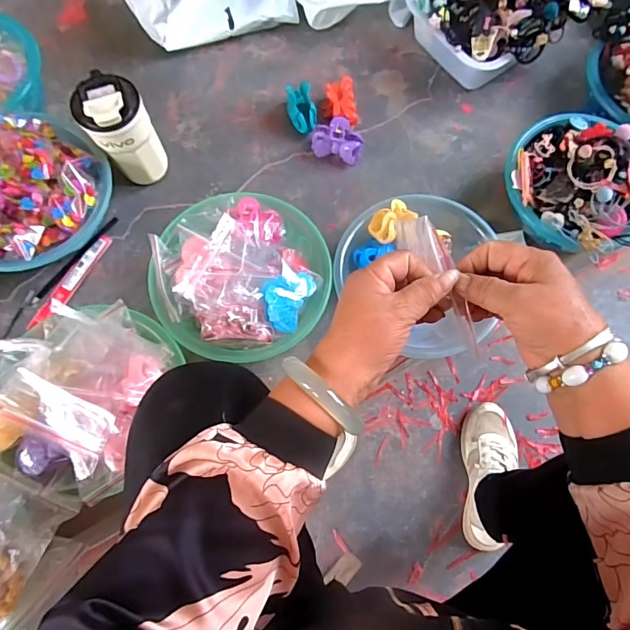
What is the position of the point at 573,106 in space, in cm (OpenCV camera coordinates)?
(47.3, -37.6, 79.6)

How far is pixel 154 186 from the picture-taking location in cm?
74.4

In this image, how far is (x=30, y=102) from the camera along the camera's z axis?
2.498ft

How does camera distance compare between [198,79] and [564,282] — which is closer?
[564,282]

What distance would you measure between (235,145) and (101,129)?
0.683 ft

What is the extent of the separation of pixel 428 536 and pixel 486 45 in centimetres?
81.7

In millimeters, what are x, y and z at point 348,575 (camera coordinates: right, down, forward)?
(56, 427, 679)

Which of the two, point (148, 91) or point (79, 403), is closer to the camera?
point (79, 403)

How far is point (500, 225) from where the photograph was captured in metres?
0.699

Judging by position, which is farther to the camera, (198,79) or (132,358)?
(198,79)

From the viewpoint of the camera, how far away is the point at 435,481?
0.746 meters

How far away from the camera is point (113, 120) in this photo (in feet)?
1.983

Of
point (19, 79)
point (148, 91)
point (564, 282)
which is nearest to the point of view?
point (564, 282)

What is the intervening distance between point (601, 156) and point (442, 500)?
58.6 cm

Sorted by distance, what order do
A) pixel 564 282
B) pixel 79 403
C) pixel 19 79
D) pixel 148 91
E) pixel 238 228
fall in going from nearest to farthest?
pixel 564 282 → pixel 79 403 → pixel 238 228 → pixel 19 79 → pixel 148 91

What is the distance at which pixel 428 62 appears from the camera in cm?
82.1

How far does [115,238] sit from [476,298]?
58.5cm

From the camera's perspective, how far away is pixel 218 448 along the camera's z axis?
0.269 m

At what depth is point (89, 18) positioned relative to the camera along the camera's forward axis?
874 millimetres

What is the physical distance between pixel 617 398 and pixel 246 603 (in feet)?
0.880

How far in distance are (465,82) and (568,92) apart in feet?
0.640

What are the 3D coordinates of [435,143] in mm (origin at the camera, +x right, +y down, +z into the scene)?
(208, -287, 759)

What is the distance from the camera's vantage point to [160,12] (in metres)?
0.744
